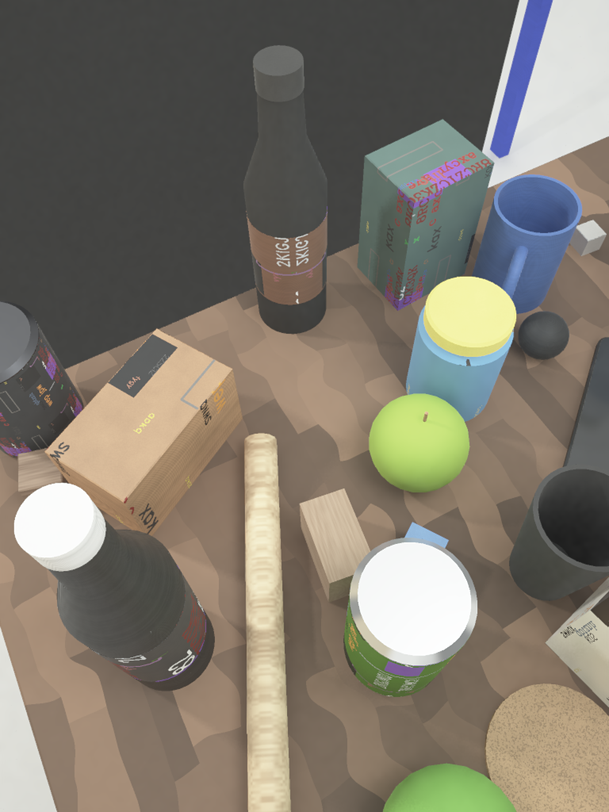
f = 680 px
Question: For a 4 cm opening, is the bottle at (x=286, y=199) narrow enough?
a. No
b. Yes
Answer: a.

